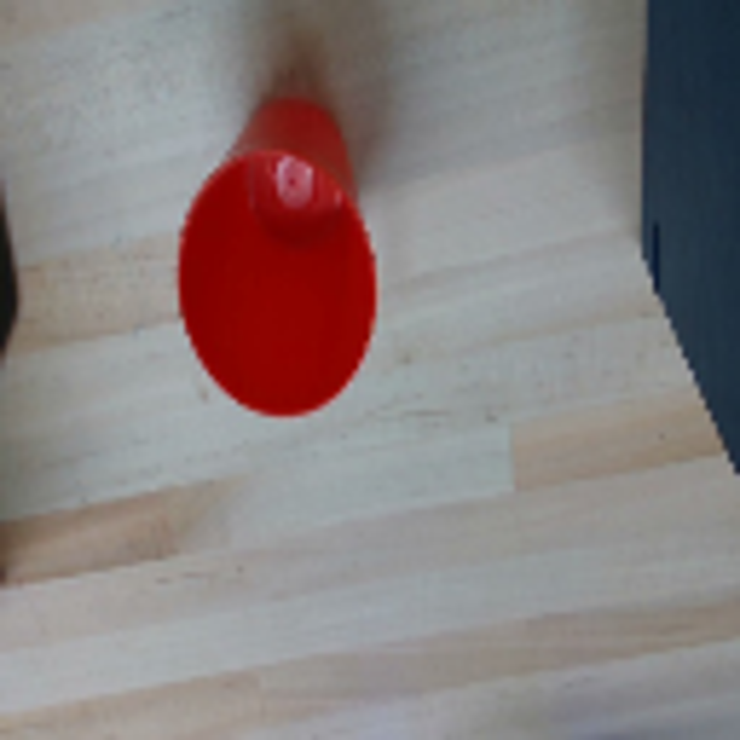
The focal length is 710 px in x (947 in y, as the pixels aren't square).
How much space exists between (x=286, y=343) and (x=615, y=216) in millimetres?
157

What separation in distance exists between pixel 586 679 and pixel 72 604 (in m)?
0.293

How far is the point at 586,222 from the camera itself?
1.070ft

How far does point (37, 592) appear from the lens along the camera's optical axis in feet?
1.283

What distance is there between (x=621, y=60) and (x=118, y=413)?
0.261m

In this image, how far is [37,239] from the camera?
0.323m

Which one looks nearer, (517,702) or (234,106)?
(234,106)

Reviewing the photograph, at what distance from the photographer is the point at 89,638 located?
40.3cm

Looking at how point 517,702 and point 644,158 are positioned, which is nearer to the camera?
point 644,158

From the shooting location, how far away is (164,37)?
293 mm

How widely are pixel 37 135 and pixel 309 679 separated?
259 millimetres

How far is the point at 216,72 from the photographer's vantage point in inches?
11.82

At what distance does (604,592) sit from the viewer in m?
0.397

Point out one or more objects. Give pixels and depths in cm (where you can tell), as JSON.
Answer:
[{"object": "book", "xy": [696, 205]}, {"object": "red cup", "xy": [280, 274], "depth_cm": 30.4}]

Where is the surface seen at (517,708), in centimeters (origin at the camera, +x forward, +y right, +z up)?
(42.7, 8.7, -15.1)

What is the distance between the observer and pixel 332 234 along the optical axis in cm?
31.2

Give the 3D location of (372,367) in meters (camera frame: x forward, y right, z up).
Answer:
(0.348, 0.001, 0.000)
